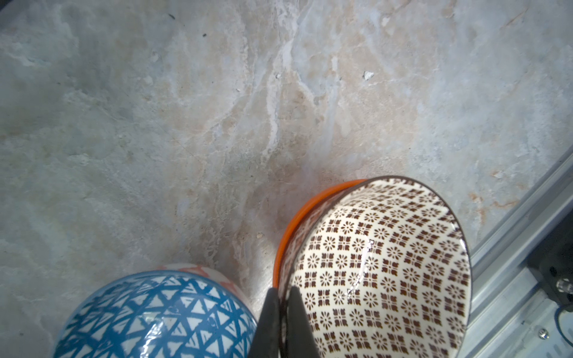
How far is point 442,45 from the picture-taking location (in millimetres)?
173

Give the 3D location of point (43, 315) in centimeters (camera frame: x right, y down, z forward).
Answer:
(-18.6, 9.7, 15.6)

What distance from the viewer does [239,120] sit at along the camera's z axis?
0.160 meters

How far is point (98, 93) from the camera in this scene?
0.147 m

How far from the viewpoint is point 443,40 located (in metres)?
0.172

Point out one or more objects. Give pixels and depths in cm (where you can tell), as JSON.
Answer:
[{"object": "marble table", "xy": [217, 124], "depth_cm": 15.8}, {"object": "plain orange bowl", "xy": [312, 204]}]

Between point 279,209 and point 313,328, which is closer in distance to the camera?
point 313,328

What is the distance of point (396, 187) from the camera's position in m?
0.111

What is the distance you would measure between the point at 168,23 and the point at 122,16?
0.032 m

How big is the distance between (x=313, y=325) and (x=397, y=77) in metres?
0.192

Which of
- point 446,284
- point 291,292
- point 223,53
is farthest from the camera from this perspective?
point 223,53

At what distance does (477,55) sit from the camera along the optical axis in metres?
0.177

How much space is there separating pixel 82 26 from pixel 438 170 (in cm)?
30.1

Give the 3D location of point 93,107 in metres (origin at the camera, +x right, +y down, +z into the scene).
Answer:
(-0.138, -0.052, 0.148)

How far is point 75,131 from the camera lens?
0.148 metres

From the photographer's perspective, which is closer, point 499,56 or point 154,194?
point 154,194

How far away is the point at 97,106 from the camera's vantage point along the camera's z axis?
148mm

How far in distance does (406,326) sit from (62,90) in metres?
0.278
